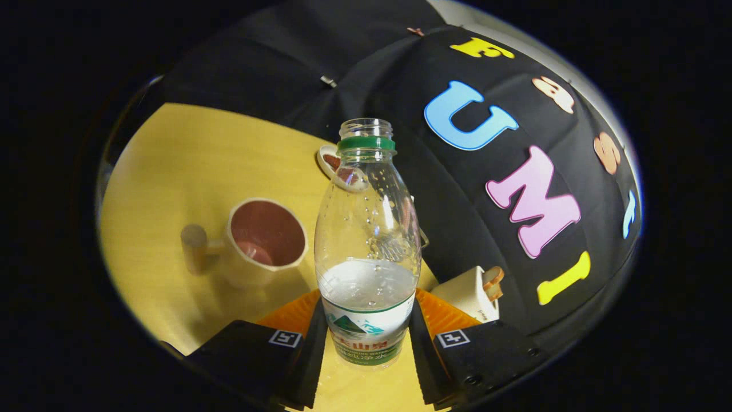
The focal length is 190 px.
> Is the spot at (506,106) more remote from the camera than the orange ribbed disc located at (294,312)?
Yes.
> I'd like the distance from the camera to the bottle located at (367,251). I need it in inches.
3.5
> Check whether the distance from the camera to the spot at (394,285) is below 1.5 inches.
No.
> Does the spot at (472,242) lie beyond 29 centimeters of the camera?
Yes.
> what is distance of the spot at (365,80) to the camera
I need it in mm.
705
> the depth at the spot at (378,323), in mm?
88
